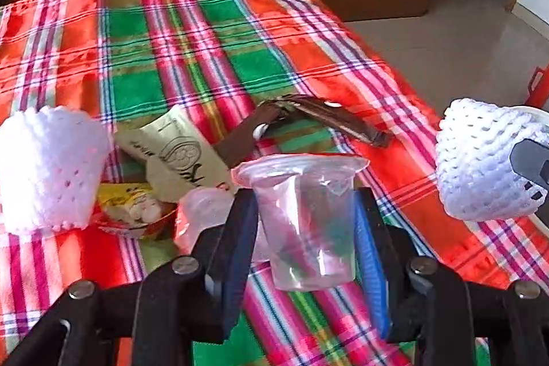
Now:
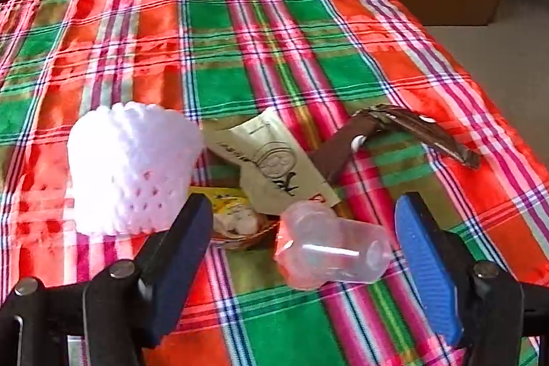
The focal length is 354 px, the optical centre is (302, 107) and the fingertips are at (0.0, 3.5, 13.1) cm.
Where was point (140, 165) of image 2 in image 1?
[51, 163]
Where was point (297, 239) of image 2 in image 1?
[194, 223]
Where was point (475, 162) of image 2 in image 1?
[384, 142]
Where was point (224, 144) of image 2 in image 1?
[134, 141]
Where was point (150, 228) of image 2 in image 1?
[68, 224]
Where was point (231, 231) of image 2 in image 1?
[137, 220]
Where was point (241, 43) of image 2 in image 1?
[155, 47]
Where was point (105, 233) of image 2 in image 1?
[31, 232]
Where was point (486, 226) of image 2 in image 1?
[400, 203]
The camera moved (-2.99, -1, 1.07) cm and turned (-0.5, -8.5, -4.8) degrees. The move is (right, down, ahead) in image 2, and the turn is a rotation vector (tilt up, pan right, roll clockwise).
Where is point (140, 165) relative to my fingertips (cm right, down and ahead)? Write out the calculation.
Same point in image 1: (51, 163)
Lens distortion: noticeable, but triangulation still works here
Without the rotation = (51, 163) rotated by (0.5, 8.5, 4.8) degrees = (120, 138)
Disparity in y = 138 - 165 = -27 px
Pixels from centre = 138 - 107 = 31 px
Depth = (focal length × move down - pixels from centre × move ahead) / disparity = (354 × (-1) - 31 × 1.07) / (-27) = (-354 - 33.17) / (-27) = -387.17 / (-27) = 14.3 cm
Right of the camera ≈ -7.1 cm
Down from the camera ≈ 2.6 cm
Offset = (right, down, depth) - fingertips = (-7.1, 2.6, 14.3) - (0.0, 3.5, 13.1) = (-7.1, -0.9, 1.2) cm
Between the fingers? no
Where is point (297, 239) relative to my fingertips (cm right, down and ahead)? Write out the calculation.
Same point in image 1: (194, 223)
Lens distortion: too large to triangulate
Depth by eye ≈ 15.1 cm
Right of the camera ≈ -0.2 cm
Down from the camera ≈ 5.9 cm
Offset = (right, down, depth) - fingertips = (-0.2, 5.9, 15.1) - (0.0, 3.5, 13.1) = (-0.2, 2.4, 2.0) cm
Between the fingers? no
